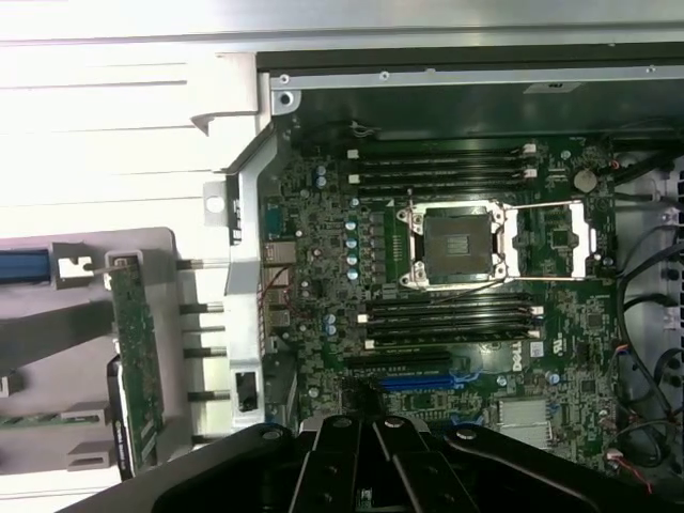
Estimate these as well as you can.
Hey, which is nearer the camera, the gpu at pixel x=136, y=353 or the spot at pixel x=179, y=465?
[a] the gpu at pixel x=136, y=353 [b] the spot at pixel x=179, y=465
[b] the spot at pixel x=179, y=465
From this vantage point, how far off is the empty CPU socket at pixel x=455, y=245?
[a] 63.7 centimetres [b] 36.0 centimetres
[b] 36.0 centimetres
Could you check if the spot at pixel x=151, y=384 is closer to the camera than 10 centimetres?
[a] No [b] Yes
[a] No
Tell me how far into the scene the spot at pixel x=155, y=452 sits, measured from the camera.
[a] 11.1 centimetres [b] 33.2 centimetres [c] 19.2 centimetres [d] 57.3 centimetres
[b] 33.2 centimetres
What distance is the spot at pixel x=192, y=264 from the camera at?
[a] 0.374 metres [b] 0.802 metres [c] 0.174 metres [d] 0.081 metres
[a] 0.374 metres
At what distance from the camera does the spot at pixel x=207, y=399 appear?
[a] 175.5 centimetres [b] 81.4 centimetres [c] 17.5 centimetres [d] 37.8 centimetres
[d] 37.8 centimetres
